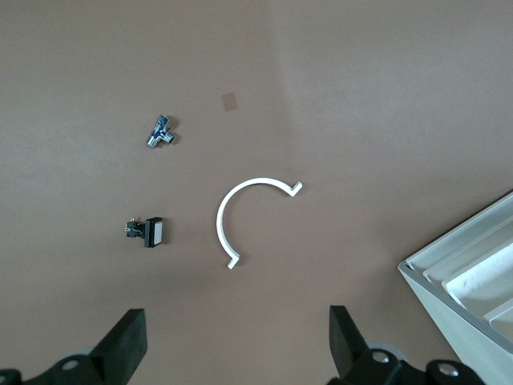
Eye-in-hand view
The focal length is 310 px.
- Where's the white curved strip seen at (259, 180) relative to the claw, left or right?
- Right
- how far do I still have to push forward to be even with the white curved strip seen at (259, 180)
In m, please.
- 0.397 m
